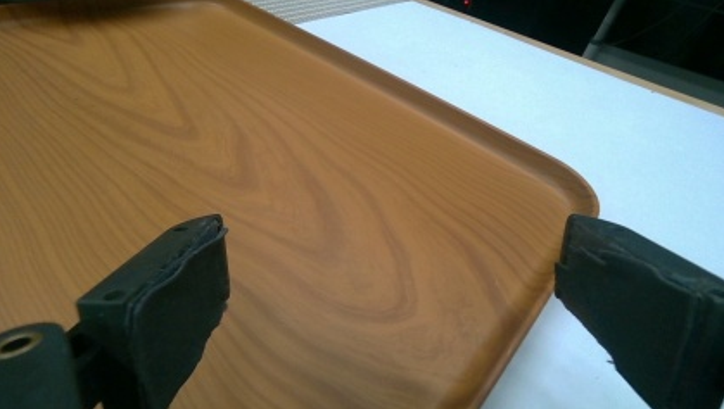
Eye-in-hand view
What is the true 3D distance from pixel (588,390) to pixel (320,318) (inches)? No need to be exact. Around 4 inches.
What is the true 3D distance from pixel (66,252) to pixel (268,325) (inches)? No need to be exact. Around 3 inches.
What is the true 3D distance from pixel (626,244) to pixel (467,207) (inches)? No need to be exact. Around 5 inches.
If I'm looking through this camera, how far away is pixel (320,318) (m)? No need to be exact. Around 0.13 metres.
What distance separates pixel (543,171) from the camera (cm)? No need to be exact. Around 22 centimetres.
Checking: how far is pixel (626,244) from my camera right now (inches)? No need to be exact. Around 3 inches.
